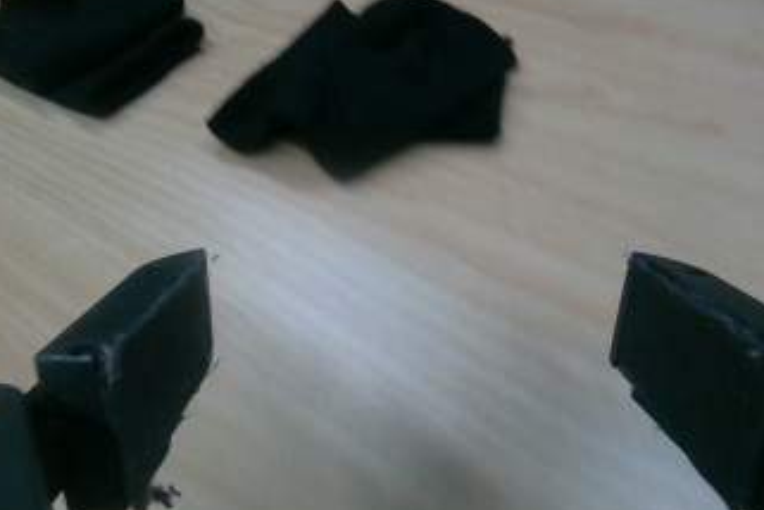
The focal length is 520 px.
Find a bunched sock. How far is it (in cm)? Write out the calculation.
Location: (370, 79)
Endpoints: (208, 125), (509, 45)
Apparent span = sqrt((509 - 208)^2 + (125 - 45)^2) = 311 px
Real span: about 12.8 cm
Distance = focal length * real span / apparent span = 520 * 12.8 / 311 = 21.4 cm
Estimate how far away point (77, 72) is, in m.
0.234
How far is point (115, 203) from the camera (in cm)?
19.7
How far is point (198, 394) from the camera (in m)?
0.149
